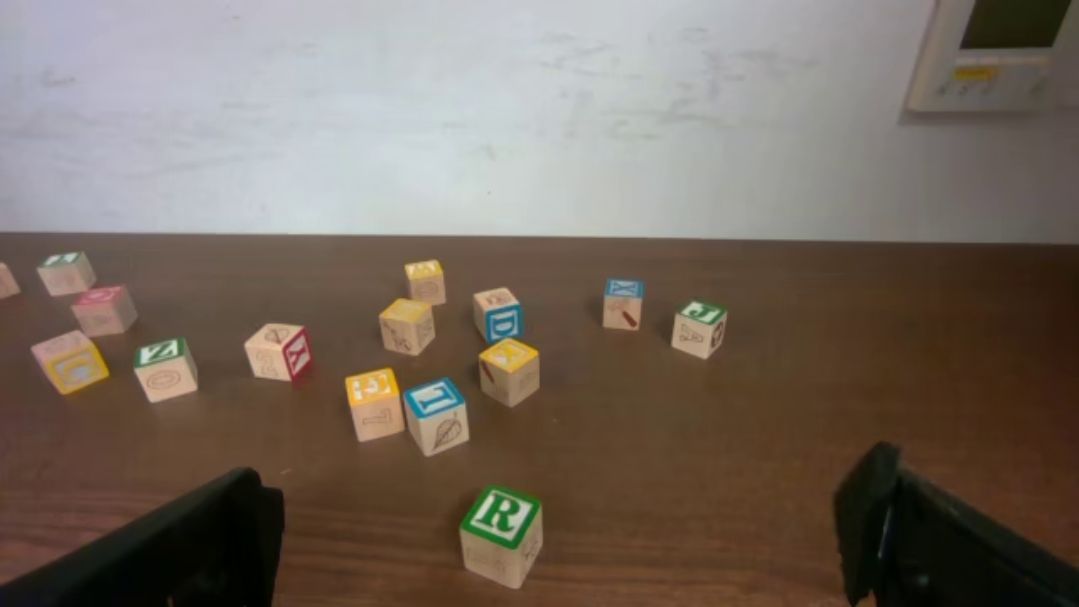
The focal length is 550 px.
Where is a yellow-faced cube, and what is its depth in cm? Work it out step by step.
Pixel: (69, 356)
Opposite edges: (58, 338), (82, 386)
Apparent size = √((82 − 58)² + (386 − 338)²) = 54 px
Actual size ≈ 3.9 cm
Distance from the camera = focal length × actual size ÷ apparent size = 550 × 3.9 ÷ 54 = 39.7 cm
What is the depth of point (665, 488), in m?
0.31
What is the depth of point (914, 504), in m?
0.08
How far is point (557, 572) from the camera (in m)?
0.27
